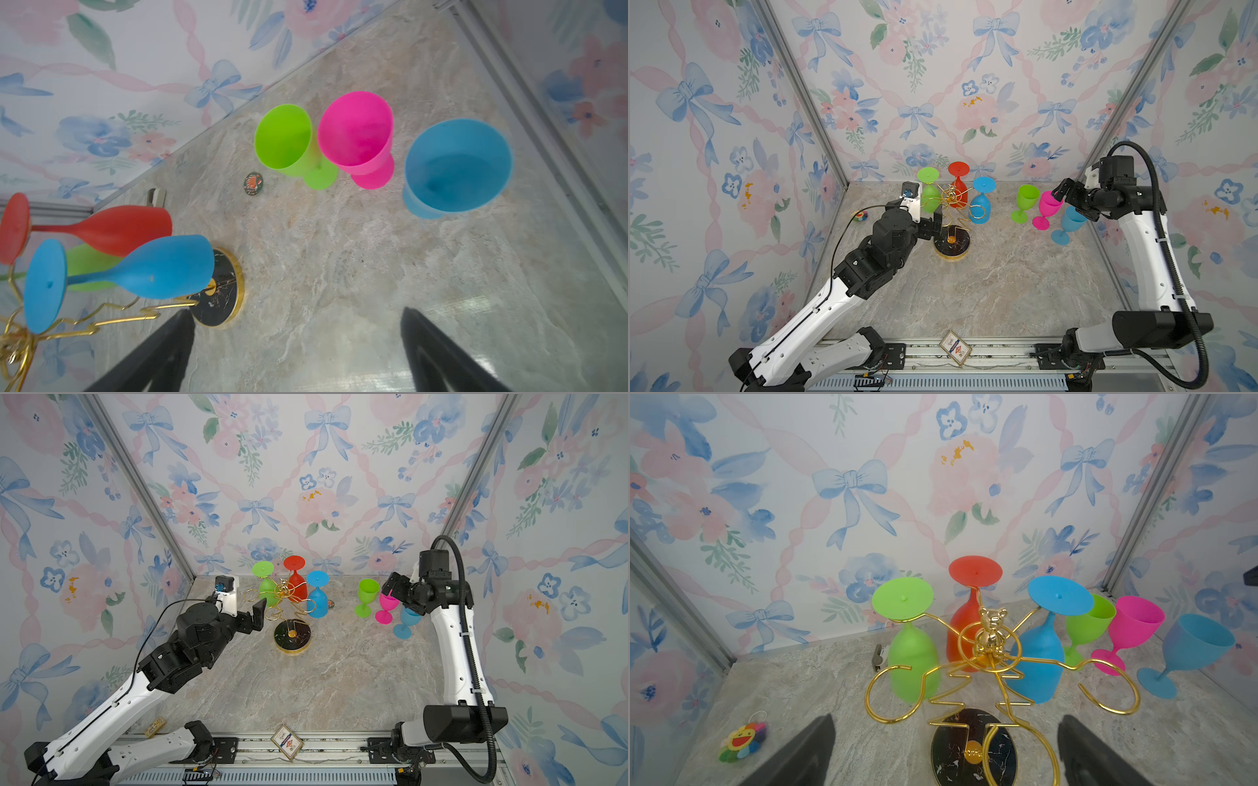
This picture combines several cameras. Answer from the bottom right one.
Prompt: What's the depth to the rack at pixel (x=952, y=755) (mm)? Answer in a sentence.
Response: From where the picture was taken, the rack at pixel (x=952, y=755) is about 407 mm away.

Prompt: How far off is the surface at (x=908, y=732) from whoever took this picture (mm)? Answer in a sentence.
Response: Relative to the camera, the surface at (x=908, y=732) sits at a depth of 458 mm.

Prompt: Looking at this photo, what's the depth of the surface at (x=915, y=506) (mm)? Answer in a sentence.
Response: The camera sees the surface at (x=915, y=506) at a depth of 541 mm.

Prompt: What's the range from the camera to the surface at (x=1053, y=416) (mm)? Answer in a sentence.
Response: Measured from the camera, the surface at (x=1053, y=416) is 514 mm away.

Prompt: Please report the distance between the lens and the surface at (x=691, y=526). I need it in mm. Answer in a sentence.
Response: The z-distance from the camera to the surface at (x=691, y=526) is 447 mm.

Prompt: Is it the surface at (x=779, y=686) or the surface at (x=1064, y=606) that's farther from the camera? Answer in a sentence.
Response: Ranking the surface at (x=779, y=686) and the surface at (x=1064, y=606) by depth, the farther comes out as the surface at (x=779, y=686).

